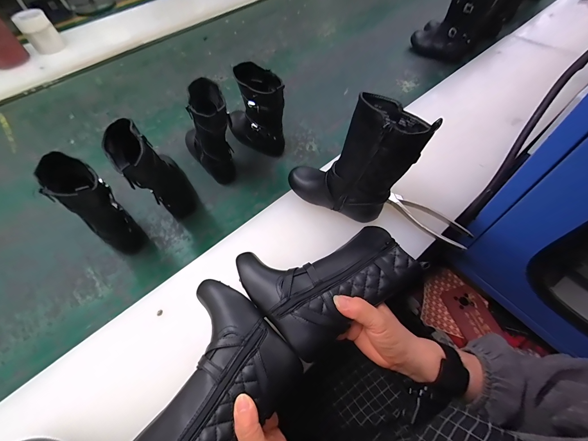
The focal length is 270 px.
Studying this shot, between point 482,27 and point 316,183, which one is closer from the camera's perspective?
point 316,183

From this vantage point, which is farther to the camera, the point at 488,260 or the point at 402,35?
the point at 402,35

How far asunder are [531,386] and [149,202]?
67.8cm

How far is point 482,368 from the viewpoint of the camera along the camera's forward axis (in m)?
0.323

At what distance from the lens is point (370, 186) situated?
1.294ft

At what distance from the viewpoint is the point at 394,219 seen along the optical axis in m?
0.480

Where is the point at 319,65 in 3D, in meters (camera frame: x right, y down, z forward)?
(0.079, -0.472, 0.828)

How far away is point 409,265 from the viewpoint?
1.107 ft

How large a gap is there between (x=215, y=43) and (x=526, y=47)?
0.935m

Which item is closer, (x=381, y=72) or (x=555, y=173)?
(x=555, y=173)

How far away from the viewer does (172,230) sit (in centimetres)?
53.6

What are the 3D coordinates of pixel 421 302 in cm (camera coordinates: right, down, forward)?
(30.7, 19.6, 65.3)

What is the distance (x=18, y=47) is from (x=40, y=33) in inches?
3.10

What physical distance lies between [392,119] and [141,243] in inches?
18.88

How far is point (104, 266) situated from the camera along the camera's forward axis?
19.81 inches

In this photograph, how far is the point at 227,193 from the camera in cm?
58.2

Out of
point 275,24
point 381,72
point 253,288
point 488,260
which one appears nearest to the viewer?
point 253,288

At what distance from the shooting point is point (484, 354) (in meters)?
0.342

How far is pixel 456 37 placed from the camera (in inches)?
30.70

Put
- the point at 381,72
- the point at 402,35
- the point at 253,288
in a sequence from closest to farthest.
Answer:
the point at 253,288 → the point at 381,72 → the point at 402,35

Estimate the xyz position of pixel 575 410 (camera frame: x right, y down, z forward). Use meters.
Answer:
(0.235, 0.159, 0.226)

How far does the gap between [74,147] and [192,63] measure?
443mm

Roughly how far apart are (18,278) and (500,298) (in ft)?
3.107
